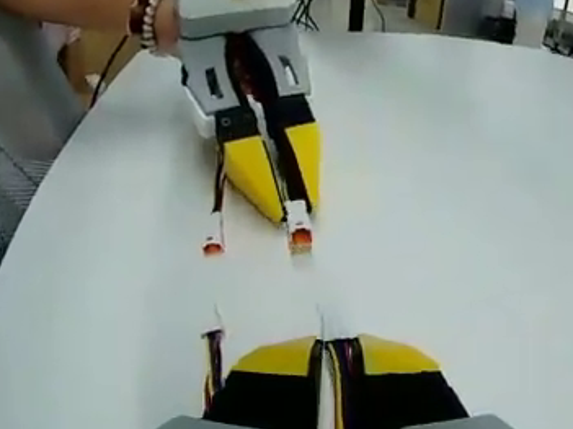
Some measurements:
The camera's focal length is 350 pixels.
Straight-line distance, the plug at (299, 235) to the spot at pixel (479, 224): 110 mm.
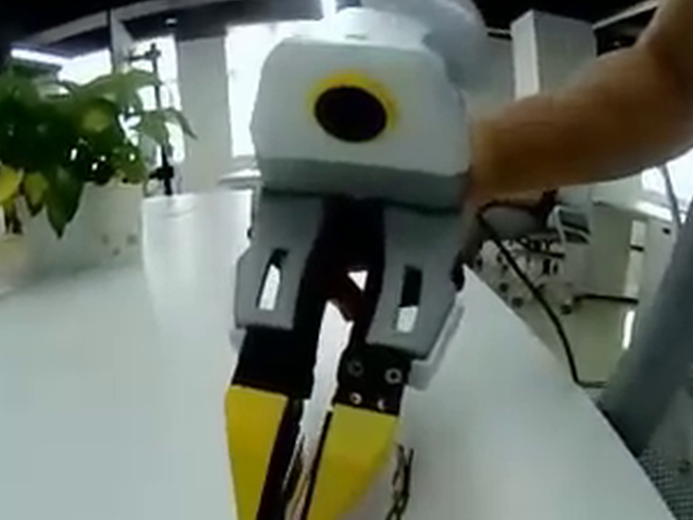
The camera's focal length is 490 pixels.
Straight-line distance, the potted plant at (49, 142) to the spot at pixel (24, 21): 5617 mm.
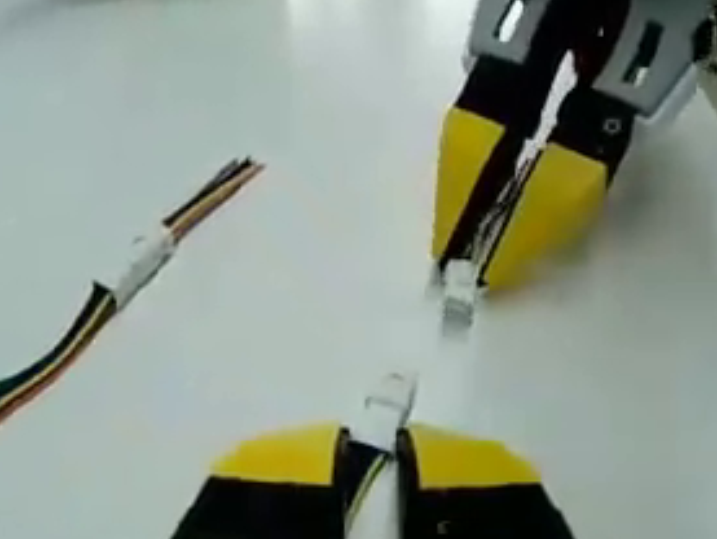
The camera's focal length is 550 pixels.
Straight-line distance, the large round white worktop at (24, 203) to the spot at pixel (286, 143): 129 mm.
